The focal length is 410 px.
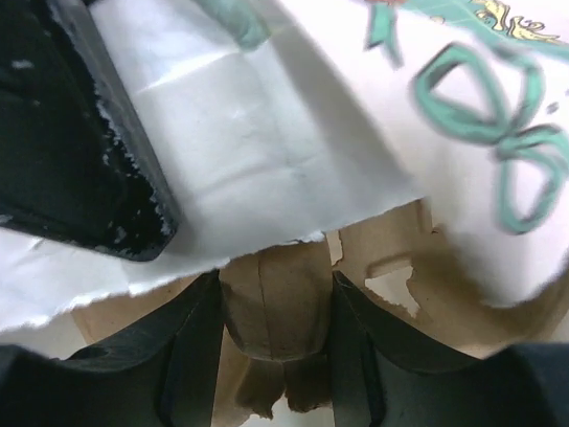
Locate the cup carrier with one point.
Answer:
[419,311]

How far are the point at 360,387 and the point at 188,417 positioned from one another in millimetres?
36

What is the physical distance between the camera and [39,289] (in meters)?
0.088

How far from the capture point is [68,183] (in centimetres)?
6.0

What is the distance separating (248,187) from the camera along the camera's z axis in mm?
75

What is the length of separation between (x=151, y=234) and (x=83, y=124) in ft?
0.077

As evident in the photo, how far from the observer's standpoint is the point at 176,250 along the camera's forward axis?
82 mm

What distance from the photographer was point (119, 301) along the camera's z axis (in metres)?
0.175

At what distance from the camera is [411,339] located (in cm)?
8.3

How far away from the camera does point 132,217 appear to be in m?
0.068

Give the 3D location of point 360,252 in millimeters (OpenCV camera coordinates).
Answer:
(28, 15, 154)

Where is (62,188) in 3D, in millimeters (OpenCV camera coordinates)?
(-33, -4, 60)

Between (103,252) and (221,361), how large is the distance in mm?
79

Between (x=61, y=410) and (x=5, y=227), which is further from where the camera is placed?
(x=5, y=227)

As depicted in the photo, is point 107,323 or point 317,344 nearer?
point 317,344

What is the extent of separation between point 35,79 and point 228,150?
0.030 m

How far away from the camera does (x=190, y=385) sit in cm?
8.6
